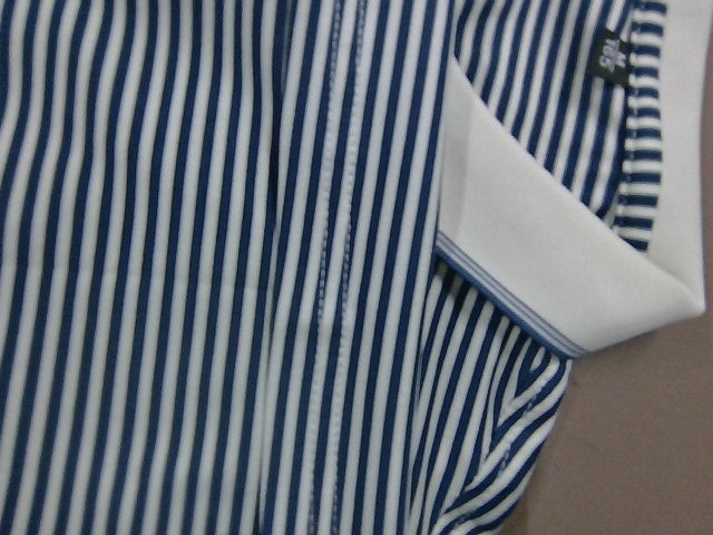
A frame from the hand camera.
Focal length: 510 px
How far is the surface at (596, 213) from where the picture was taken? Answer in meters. approx. 0.156 metres
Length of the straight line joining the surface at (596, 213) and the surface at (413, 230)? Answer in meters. approx. 0.059 metres
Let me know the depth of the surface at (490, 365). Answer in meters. approx. 0.151 metres
